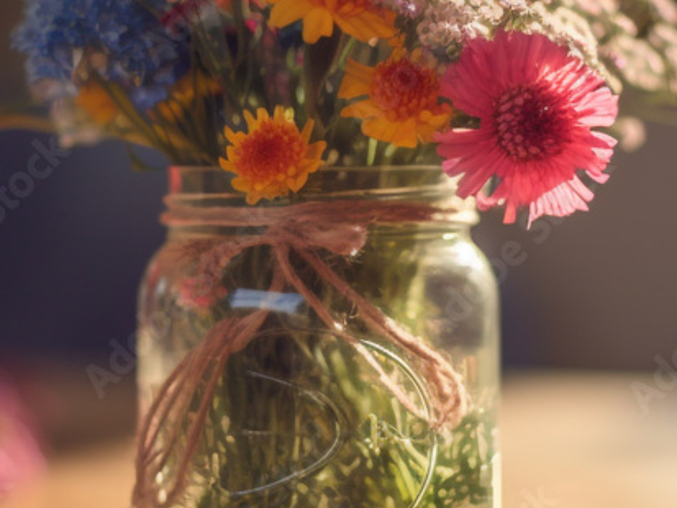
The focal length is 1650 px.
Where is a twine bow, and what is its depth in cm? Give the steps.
Location: (238, 331)
Edges: (133, 489), (435, 207)
Span in the image = √((435 - 133)² + (489 - 207)²) = 413 px
Actual span ≈ 11.9 cm
Distance from the camera = focal length · actual span / span in the image = 1650 · 11.9 / 413 = 47.5 cm
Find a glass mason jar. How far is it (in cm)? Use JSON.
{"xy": [318, 400], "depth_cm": 47.4}
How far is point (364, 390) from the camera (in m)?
0.48
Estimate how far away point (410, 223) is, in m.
0.49
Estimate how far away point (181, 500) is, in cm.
48.7
